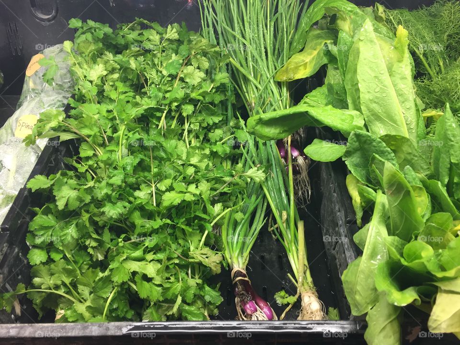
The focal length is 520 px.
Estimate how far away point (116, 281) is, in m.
0.696
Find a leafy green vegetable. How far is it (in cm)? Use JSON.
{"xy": [367, 263], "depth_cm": 63.1}
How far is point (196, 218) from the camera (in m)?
0.786
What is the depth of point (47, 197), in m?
0.841
